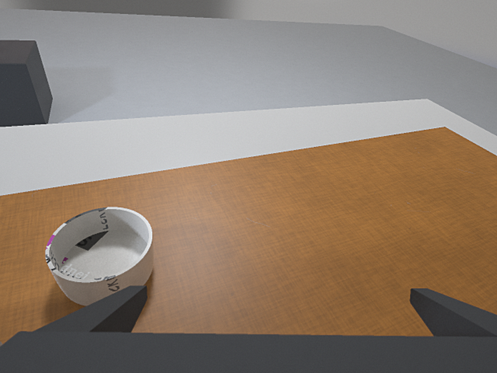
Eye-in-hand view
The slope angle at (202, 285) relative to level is 0 degrees.
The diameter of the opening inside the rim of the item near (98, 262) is 5.5 centimetres.
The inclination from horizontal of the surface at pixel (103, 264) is 0 degrees.
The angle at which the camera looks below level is 38 degrees.
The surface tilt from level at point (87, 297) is 87 degrees.
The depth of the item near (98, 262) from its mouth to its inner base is 2.0 centimetres.
